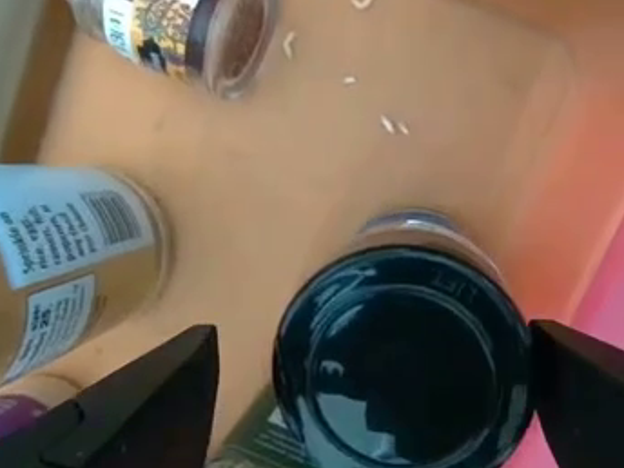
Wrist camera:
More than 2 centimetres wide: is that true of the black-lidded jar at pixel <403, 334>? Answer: yes
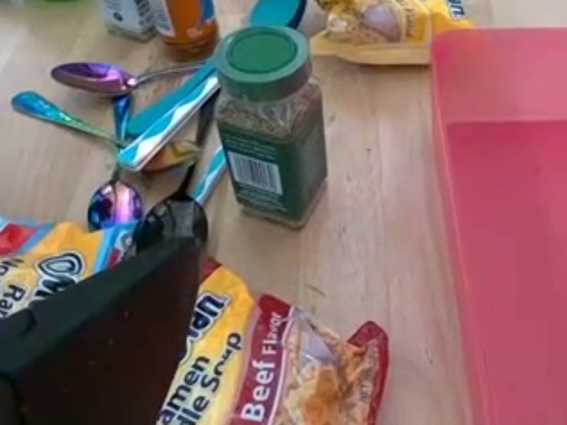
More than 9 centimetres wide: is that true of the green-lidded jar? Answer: no
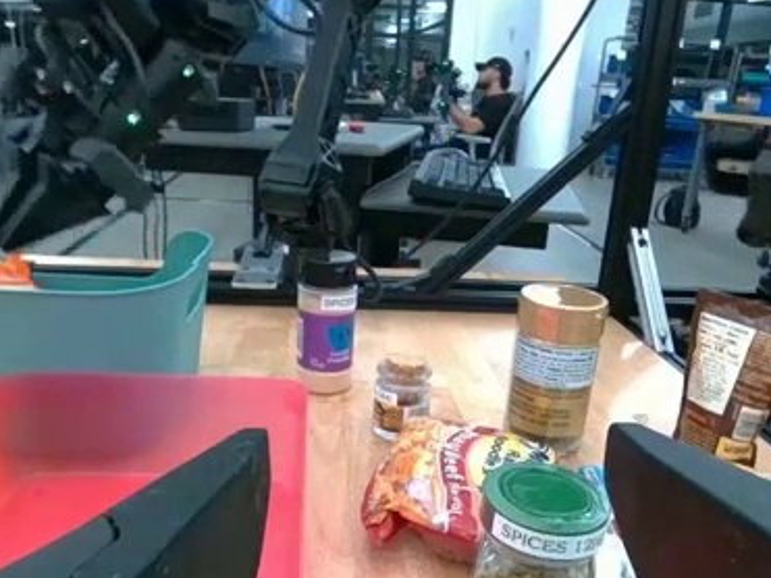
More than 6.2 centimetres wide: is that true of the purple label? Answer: no
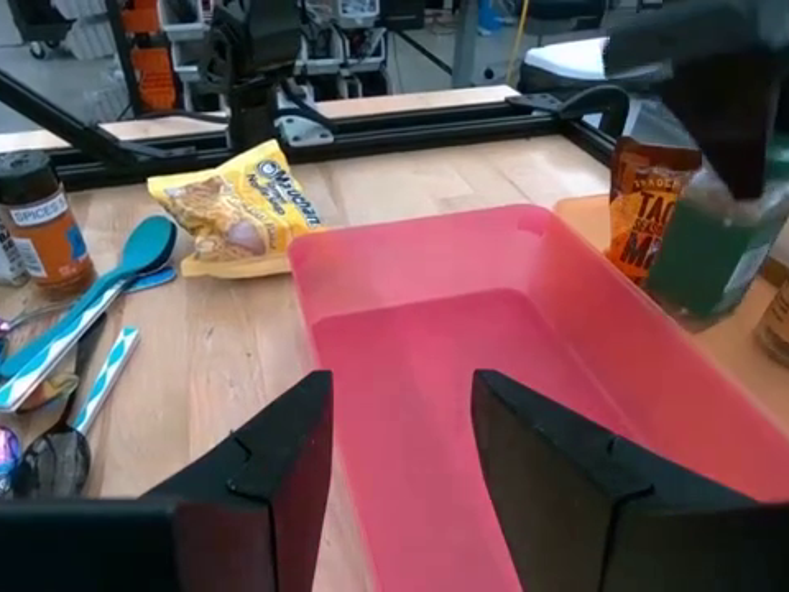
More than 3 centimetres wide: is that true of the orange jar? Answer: yes
